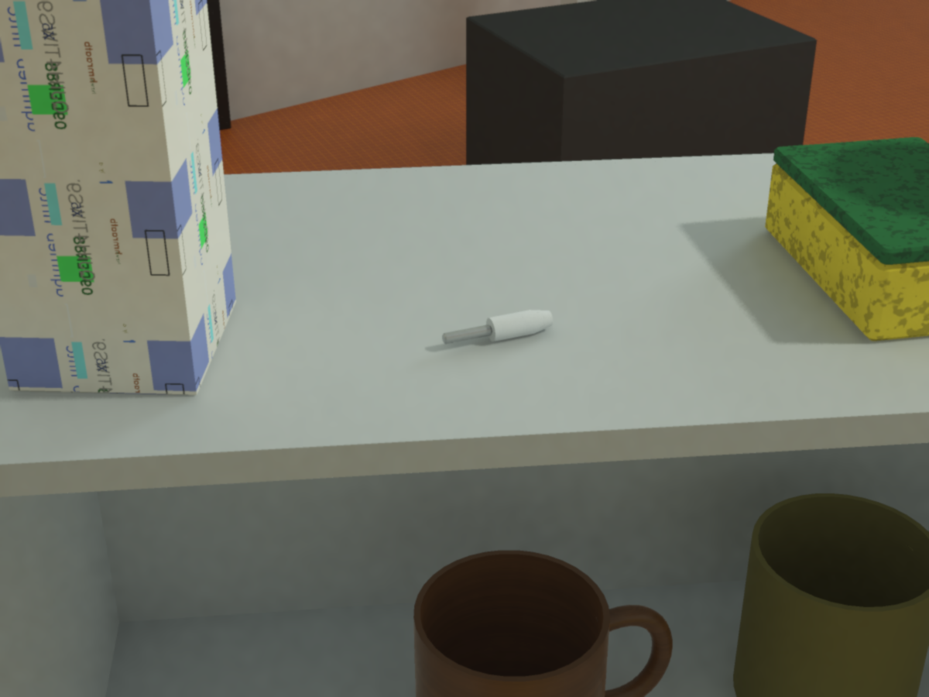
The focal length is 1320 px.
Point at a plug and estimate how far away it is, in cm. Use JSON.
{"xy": [504, 327], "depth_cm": 46.7}
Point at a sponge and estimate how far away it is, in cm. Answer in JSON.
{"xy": [859, 228], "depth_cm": 46.8}
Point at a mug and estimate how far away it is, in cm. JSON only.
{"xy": [524, 631], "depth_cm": 65.8}
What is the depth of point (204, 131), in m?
0.44
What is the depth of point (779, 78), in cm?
305.9
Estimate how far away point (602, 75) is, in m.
2.85
